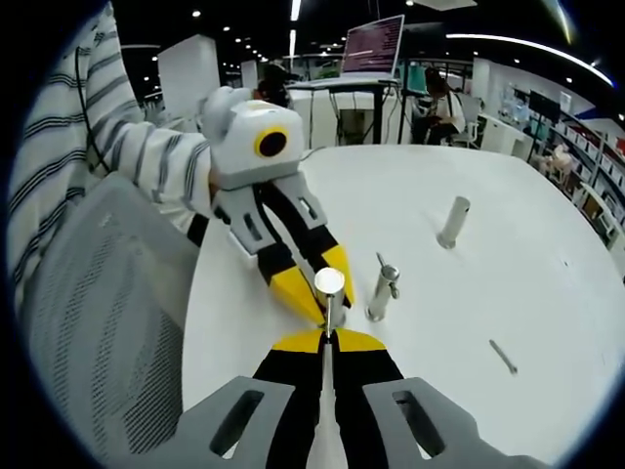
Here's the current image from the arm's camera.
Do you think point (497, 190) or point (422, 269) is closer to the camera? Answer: point (422, 269)
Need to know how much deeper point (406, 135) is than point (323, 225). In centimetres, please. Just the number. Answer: 161.1
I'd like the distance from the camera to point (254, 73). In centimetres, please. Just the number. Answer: 375.2
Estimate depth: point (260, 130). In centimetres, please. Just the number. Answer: 12.5
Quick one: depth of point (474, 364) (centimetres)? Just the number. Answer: 12.2
